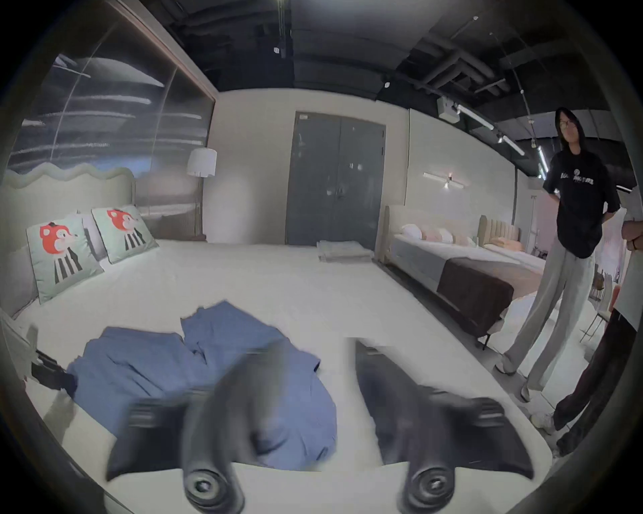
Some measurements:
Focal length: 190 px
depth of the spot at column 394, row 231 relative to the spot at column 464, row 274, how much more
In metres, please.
1.49
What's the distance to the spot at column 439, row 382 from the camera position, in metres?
0.28
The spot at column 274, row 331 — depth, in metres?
0.41
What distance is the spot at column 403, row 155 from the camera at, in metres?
2.68
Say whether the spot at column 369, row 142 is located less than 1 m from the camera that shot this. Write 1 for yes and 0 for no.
0
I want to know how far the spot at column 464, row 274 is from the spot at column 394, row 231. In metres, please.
1.58
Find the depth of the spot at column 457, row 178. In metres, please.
2.82
